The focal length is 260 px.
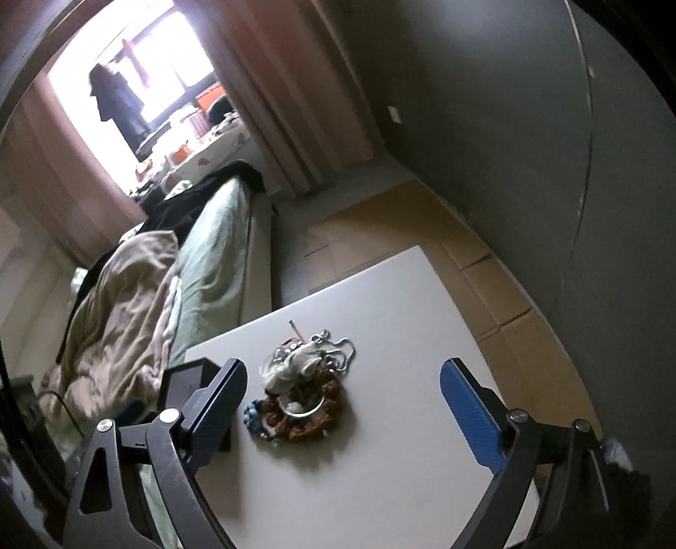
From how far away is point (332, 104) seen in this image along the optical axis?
1.18 meters

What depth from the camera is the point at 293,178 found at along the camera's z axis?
4.721 ft

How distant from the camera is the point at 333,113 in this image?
48.08 inches

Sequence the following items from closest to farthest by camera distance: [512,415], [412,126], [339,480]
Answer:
[512,415] → [339,480] → [412,126]

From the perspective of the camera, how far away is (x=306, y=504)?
0.19 m

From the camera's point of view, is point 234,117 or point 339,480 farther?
point 234,117

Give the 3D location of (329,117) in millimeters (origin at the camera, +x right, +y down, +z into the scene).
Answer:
(-71, -983, 1239)

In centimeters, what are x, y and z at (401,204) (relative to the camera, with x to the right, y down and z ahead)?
(27.7, -40.1, 113.9)

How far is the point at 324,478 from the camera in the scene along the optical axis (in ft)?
0.67

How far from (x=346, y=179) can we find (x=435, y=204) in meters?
0.67

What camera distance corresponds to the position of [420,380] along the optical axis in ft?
0.76

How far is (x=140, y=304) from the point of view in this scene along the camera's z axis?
509mm

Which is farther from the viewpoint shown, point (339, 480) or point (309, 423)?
point (309, 423)

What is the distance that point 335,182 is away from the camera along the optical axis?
1.53 m

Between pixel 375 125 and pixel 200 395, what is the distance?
1.67 meters

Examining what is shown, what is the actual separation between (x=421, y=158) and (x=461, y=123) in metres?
0.46

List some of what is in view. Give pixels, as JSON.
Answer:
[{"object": "bright window", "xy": [160, 77]}]

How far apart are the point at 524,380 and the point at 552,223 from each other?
1.286 feet
